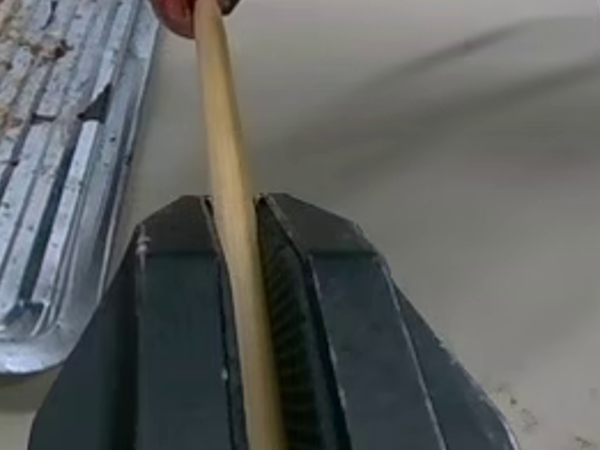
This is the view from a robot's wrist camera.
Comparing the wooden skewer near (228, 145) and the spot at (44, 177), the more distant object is the spot at (44, 177).
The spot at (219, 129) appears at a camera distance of 13.1 cm.
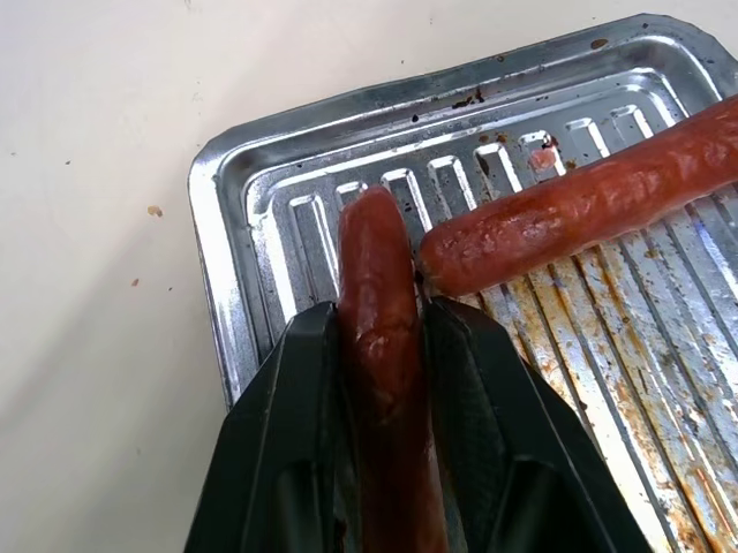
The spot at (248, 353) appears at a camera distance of 9.7 cm.
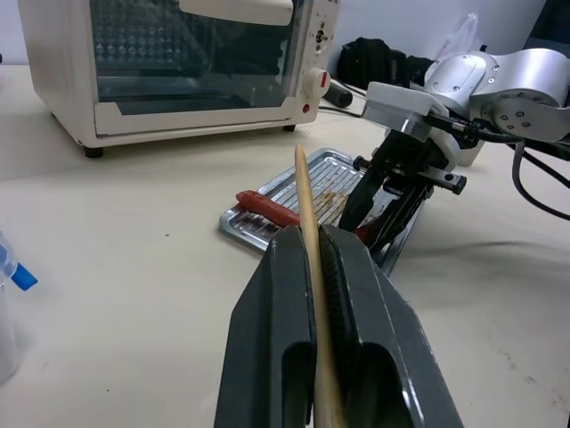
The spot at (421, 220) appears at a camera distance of 37.4 cm.
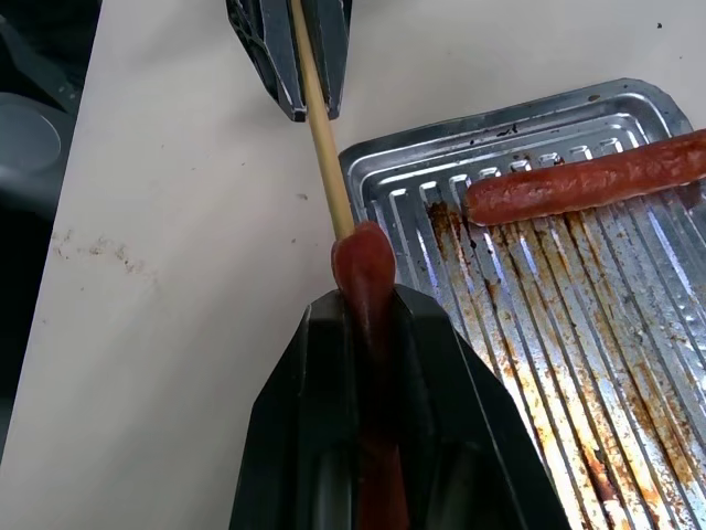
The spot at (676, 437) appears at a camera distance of 14.1 cm.
